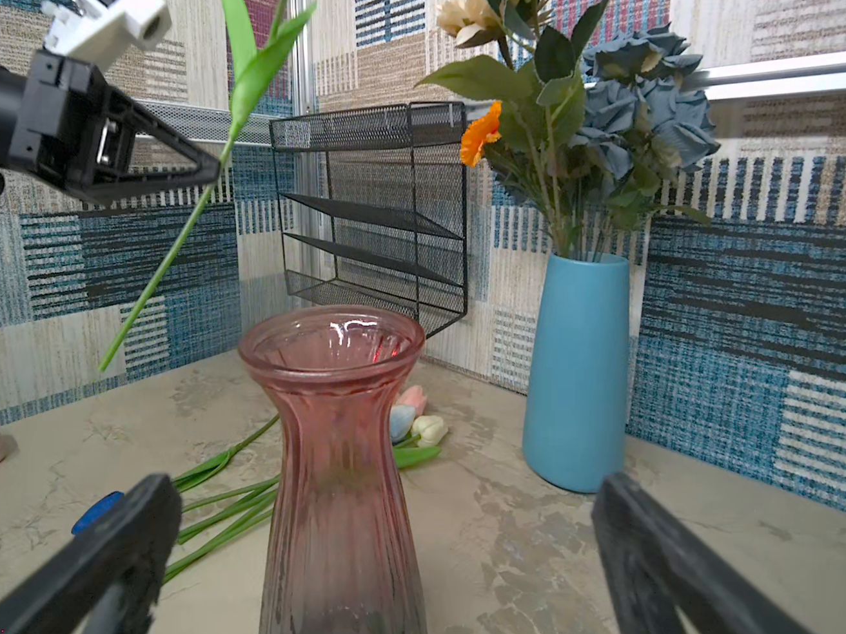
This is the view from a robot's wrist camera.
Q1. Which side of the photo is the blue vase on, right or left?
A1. Right.

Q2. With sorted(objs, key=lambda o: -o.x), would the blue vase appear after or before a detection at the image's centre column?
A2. Before.

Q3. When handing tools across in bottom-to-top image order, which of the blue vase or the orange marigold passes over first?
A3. The blue vase.

